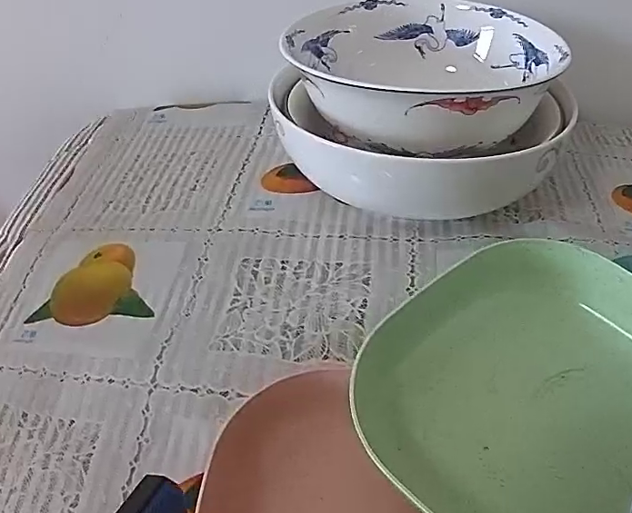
[INFO] closest between the point at (128, 20) and the point at (255, 397): the point at (255, 397)
[INFO] the point at (221, 234) range from camera: 34.6 cm
[INFO] camera proximity the point at (492, 394) vs the point at (370, 192): the point at (492, 394)
[INFO] closer to viewer the point at (38, 379) vs the point at (346, 434): the point at (346, 434)
[INFO] distance between the point at (370, 192) and the point at (128, 20): 30.4 cm
[INFO] distance between the point at (492, 394) and the point at (255, 397): 9.7 cm
[INFO] distance between the point at (346, 434) and the point at (38, 379): 17.4 cm
